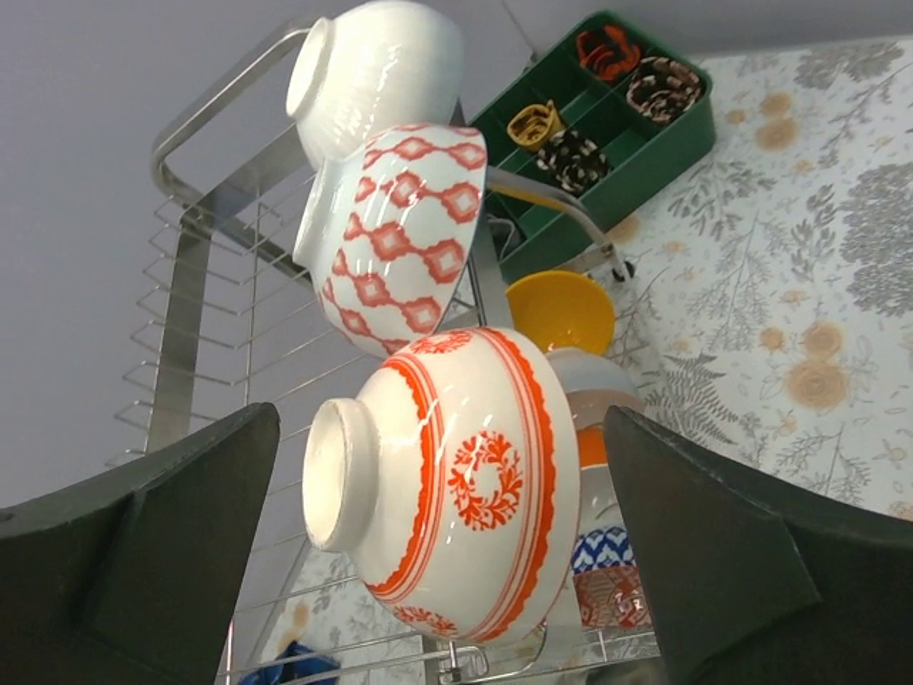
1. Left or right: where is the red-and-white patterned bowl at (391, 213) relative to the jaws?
left
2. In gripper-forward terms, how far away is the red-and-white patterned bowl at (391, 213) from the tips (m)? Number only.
0.092
